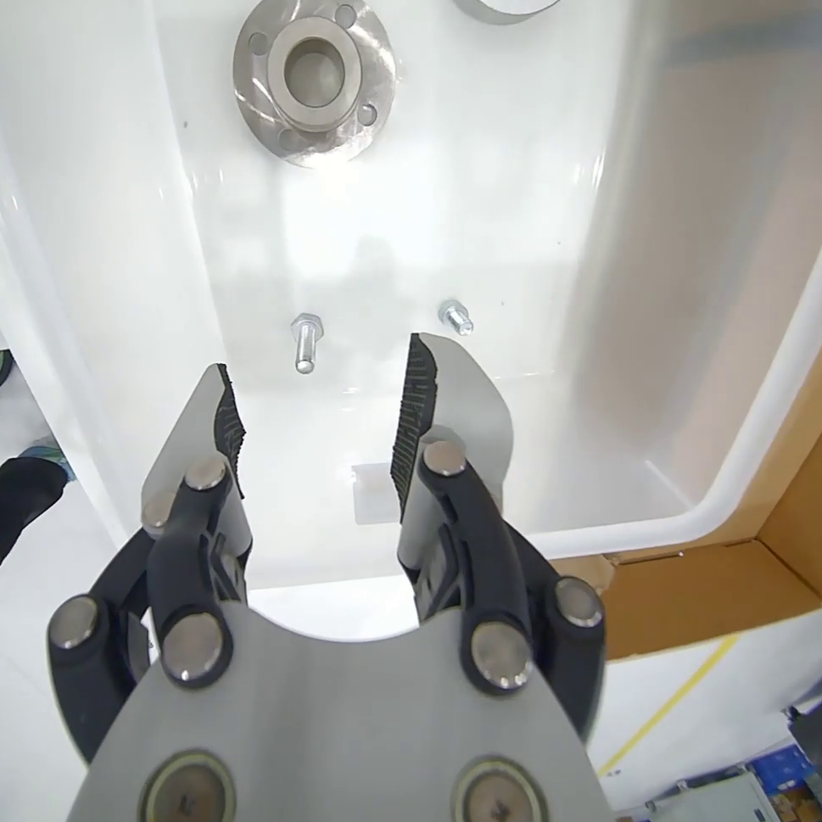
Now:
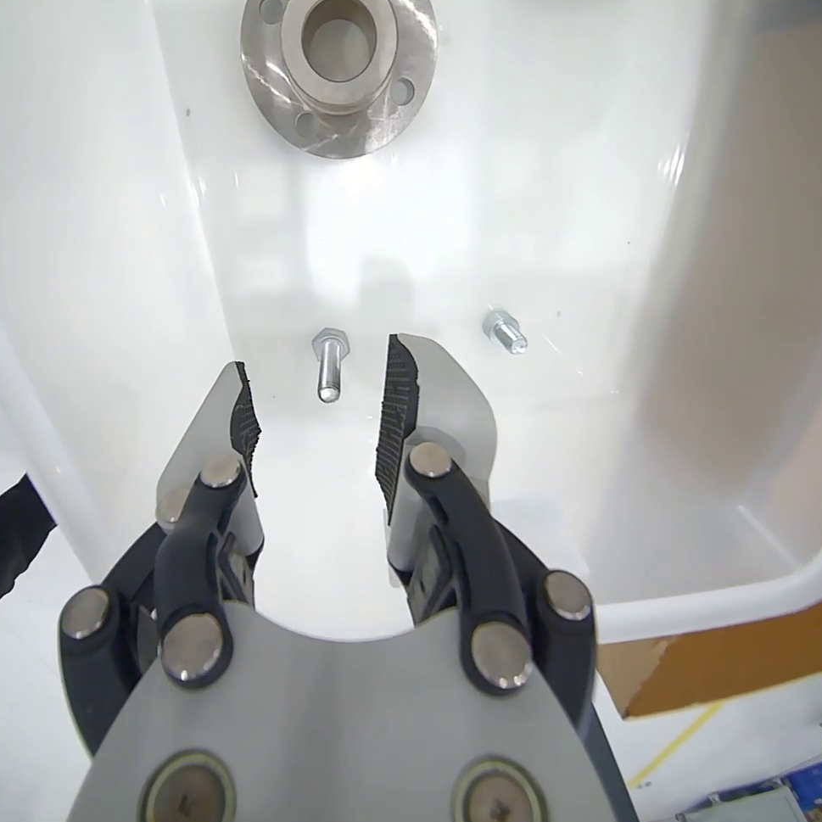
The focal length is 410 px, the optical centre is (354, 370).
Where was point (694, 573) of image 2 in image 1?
[605, 509]
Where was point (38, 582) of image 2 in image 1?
[8, 583]
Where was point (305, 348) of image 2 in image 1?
[284, 329]
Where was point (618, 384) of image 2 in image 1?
[556, 365]
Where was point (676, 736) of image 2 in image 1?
[644, 723]
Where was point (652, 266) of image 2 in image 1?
[580, 263]
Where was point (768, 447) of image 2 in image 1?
[666, 408]
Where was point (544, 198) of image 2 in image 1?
[487, 203]
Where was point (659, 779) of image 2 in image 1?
[628, 766]
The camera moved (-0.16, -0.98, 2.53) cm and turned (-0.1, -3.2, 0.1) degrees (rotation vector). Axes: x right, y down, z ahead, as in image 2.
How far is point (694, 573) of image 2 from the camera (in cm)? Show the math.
In image 1: (605, 509)
Lens distortion: too large to triangulate
Depth by eye ≈ 11.3 cm
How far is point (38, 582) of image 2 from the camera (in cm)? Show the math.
In image 1: (8, 583)
Lens distortion: too large to triangulate
Depth by eye ≈ 129.4 cm
